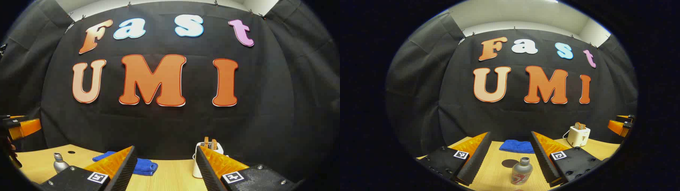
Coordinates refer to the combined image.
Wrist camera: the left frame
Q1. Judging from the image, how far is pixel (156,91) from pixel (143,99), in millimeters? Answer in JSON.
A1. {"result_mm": 83}

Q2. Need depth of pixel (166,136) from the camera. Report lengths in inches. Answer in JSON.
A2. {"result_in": 23.9}

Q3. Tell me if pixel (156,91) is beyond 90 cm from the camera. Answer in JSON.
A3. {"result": false}

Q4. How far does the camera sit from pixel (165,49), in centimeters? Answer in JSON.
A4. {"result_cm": 63.1}

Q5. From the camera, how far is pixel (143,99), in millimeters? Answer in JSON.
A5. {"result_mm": 614}

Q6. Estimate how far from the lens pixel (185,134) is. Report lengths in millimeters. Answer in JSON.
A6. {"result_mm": 604}

